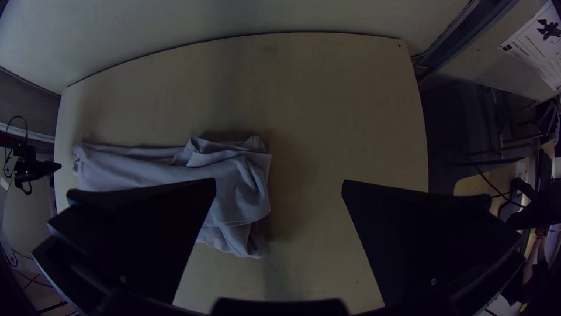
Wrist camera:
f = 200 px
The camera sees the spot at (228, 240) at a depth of 27.4 centimeters.
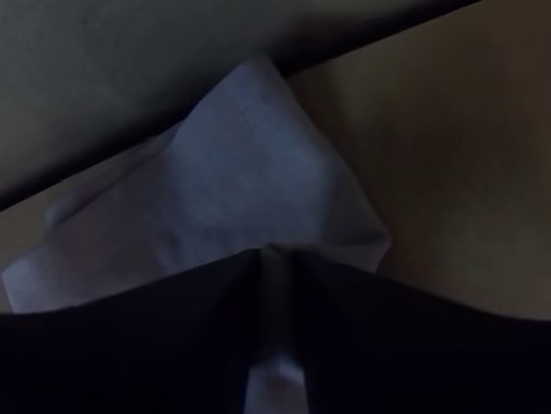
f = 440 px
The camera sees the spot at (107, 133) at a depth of 18.9 centimeters.
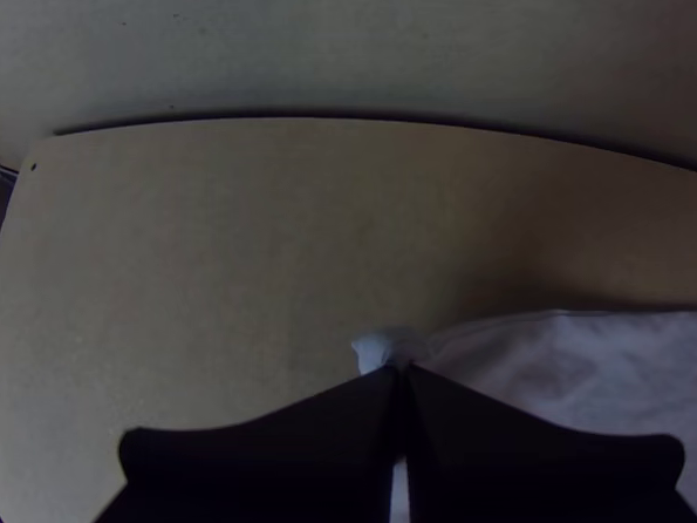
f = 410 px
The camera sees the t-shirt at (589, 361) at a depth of 17.6 centimeters.
